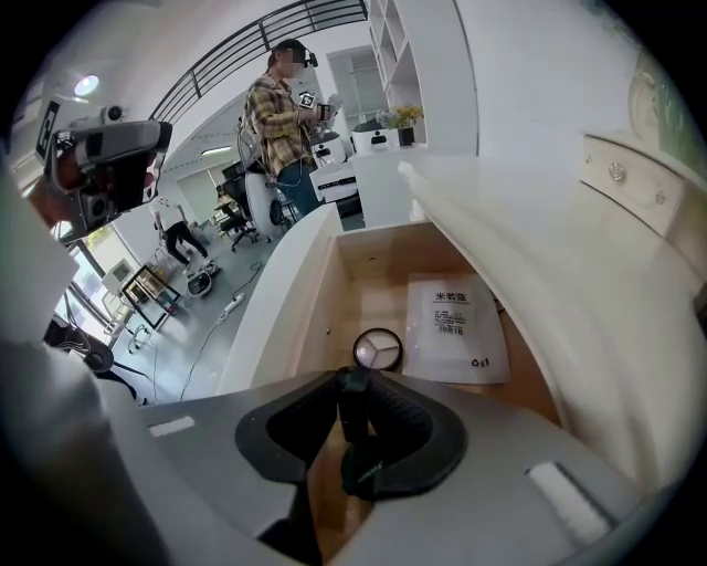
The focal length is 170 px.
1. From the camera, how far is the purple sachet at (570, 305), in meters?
purple sachet not found
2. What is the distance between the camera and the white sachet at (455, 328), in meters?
0.166 m
